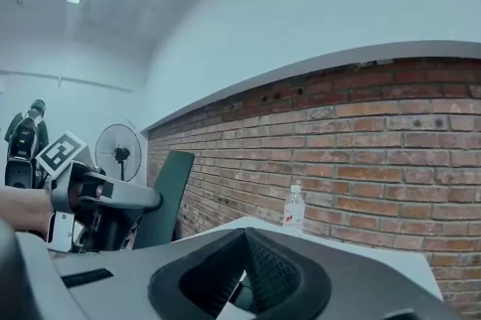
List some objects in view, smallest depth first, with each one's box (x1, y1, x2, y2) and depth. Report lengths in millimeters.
1. clear plastic bottle: [282, 185, 305, 233], 464 mm
2. electric fan: [95, 124, 142, 181], 1624 mm

